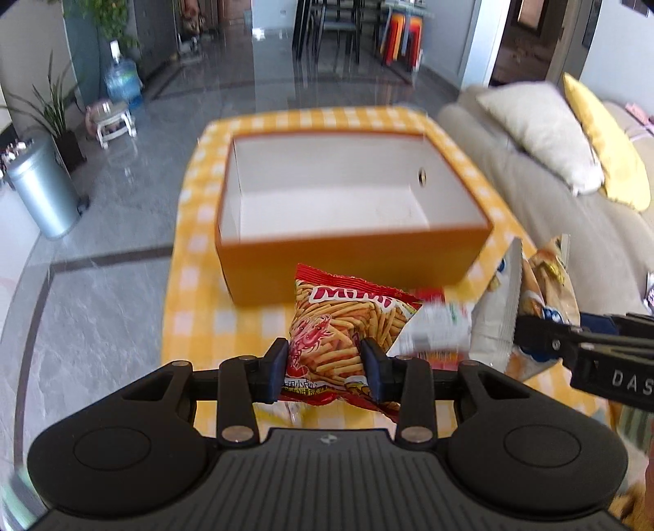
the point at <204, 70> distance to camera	84.5 inches
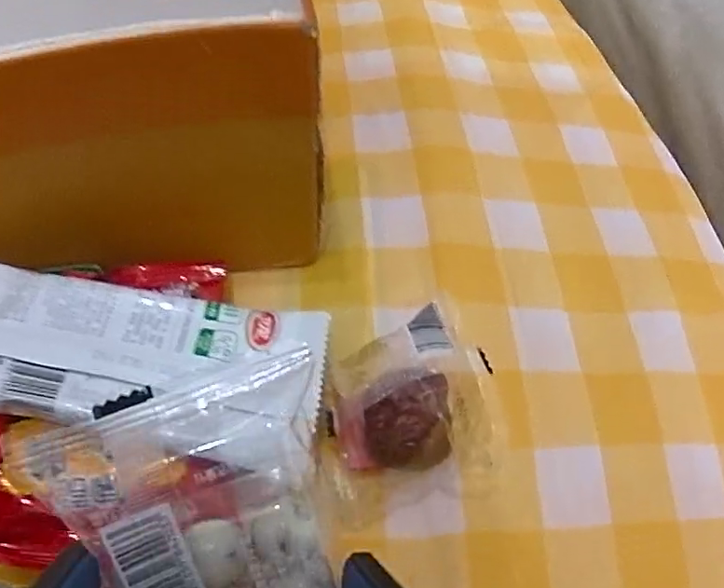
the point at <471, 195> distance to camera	12.5 inches
